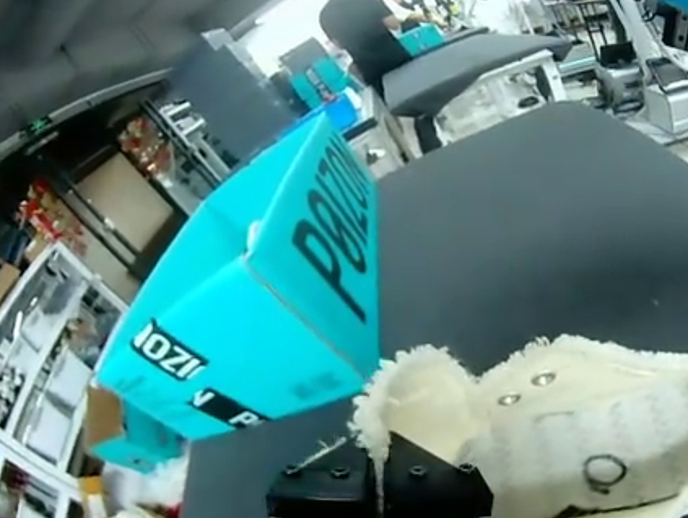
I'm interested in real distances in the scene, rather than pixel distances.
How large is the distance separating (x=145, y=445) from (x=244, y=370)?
4.536ft

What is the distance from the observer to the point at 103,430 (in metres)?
1.119

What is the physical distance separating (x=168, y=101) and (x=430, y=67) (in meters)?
3.294

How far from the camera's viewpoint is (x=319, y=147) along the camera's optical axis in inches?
15.94

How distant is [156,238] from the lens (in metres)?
3.074

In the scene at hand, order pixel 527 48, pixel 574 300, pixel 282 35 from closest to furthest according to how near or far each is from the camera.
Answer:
pixel 574 300
pixel 527 48
pixel 282 35

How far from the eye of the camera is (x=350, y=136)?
120.3 cm

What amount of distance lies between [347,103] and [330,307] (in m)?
1.188

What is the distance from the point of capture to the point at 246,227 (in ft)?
2.104

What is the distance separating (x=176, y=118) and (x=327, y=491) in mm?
3942

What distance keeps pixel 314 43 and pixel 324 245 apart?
1.659 metres

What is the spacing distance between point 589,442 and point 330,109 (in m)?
1.333

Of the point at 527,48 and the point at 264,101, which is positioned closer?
the point at 527,48

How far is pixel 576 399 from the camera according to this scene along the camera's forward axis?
0.132 m

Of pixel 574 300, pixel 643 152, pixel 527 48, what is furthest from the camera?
pixel 527 48

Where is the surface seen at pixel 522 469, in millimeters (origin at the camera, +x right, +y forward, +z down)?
(87, 128, 101)

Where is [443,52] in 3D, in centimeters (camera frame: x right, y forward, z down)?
(48.7, 155.9, -113.3)

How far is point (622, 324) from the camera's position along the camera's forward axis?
178 millimetres

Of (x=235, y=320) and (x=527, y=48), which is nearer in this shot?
(x=235, y=320)

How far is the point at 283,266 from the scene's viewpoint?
22.9cm

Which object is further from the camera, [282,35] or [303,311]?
[282,35]

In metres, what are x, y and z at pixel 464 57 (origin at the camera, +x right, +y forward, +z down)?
(0.453, 1.168, -0.841)

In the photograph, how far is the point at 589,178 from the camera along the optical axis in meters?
0.300
